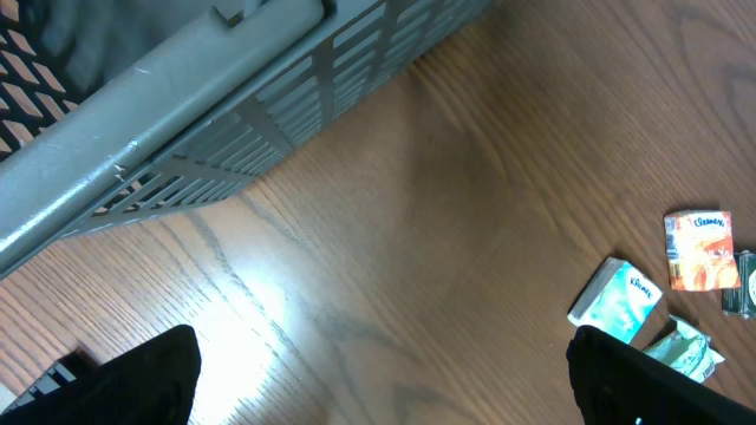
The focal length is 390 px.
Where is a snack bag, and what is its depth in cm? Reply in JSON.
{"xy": [699, 229], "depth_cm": 35.4}
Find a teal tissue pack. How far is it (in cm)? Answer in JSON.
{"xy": [618, 300], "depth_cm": 34.4}
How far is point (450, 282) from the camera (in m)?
0.361
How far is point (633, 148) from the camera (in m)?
0.380
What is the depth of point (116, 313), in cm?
33.3
